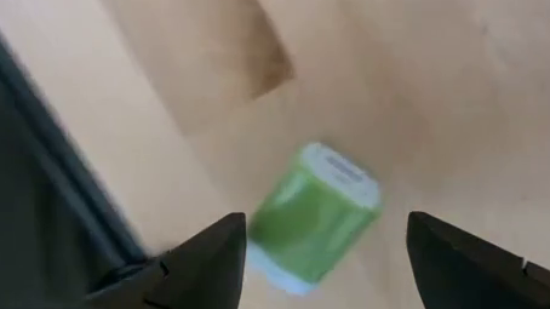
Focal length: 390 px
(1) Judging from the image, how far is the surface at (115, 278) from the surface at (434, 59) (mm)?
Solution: 147 mm.
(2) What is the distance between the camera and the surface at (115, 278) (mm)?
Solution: 163 mm.
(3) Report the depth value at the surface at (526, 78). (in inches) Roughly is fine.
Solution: 4 in.
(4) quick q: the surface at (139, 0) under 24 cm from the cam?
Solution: Yes.
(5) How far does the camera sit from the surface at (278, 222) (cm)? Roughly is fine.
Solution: 11 cm.
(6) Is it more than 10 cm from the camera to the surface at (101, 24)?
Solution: Yes.
